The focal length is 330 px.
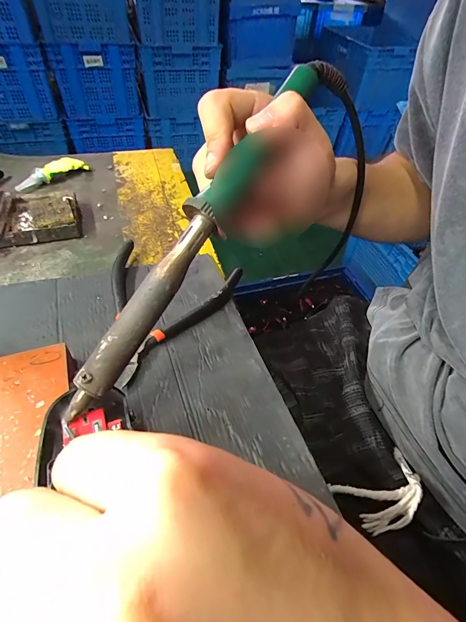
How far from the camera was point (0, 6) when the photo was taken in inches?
47.40

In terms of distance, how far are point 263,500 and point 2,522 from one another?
6.9 centimetres

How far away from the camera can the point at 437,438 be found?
27.3cm

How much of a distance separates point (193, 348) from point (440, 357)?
22.1 centimetres

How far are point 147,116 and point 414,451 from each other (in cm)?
183.2

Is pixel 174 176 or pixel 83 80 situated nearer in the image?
pixel 174 176

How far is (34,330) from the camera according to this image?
26.6 centimetres

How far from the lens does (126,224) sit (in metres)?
0.377

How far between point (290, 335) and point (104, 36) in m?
1.646

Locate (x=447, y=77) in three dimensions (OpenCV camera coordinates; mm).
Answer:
(160, -175, 247)

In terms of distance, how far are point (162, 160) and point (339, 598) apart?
518 mm

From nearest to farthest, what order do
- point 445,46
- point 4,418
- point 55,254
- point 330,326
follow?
point 4,418
point 445,46
point 55,254
point 330,326

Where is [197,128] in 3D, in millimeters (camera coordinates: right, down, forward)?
(-187, -973, 1757)

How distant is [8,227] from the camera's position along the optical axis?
33.4 cm

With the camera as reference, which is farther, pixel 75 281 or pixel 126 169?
pixel 126 169

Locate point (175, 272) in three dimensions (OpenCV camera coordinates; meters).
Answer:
(-0.034, -0.023, 0.196)

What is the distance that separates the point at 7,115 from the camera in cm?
147.2

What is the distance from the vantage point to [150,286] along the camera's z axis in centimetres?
19.1

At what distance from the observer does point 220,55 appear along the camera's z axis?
1.586 m

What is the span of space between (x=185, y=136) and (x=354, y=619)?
78.51 inches

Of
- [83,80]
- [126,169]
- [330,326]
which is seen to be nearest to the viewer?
[330,326]

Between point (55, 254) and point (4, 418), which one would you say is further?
point (55, 254)

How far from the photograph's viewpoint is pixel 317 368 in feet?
1.193
